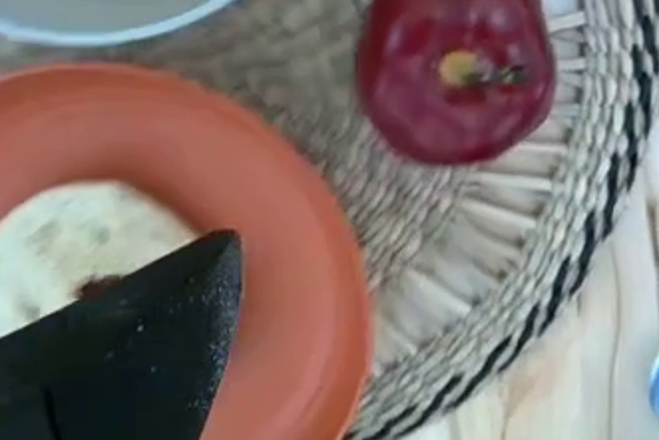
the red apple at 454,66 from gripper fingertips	83 millimeters.
